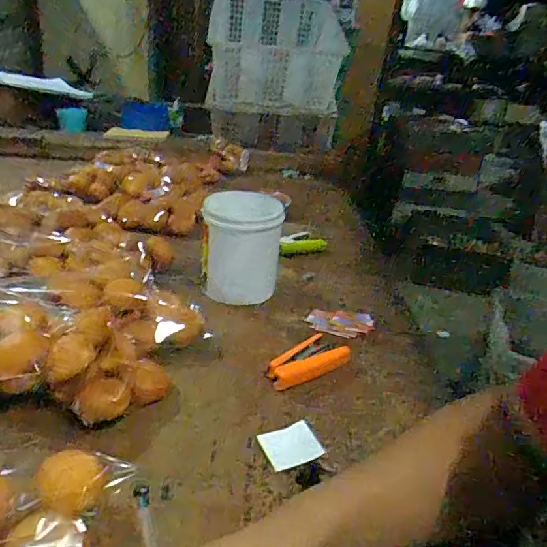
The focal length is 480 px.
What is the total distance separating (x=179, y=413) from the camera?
0.460m

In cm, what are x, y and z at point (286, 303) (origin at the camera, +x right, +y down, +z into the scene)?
(1.8, 4.1, 67.2)

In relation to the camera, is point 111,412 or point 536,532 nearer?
point 536,532

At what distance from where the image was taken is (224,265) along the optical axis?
24.73 inches

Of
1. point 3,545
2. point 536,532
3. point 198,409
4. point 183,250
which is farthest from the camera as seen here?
point 183,250

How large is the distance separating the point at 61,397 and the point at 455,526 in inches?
13.29

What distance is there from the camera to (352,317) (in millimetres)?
655

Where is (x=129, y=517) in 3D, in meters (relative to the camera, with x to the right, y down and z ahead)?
(-0.106, 0.180, 0.356)

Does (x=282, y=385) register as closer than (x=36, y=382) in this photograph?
No

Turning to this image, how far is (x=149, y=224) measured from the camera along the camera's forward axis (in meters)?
0.853

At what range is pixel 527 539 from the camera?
1.179 feet

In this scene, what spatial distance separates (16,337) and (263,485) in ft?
0.832

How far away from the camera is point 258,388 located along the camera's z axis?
0.509 metres

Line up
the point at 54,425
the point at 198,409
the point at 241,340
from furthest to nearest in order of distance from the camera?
the point at 241,340, the point at 198,409, the point at 54,425

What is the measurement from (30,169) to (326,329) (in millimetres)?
1053

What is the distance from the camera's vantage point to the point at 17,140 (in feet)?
4.034

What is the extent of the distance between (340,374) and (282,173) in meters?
0.812

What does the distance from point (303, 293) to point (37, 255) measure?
39.0 centimetres

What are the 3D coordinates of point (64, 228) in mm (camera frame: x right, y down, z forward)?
(-324, -69, 721)

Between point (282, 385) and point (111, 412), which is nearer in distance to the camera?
point (111, 412)

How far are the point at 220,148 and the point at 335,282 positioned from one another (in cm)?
64.3

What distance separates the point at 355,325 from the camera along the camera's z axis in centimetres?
63.7

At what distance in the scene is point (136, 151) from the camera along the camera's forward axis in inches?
50.23
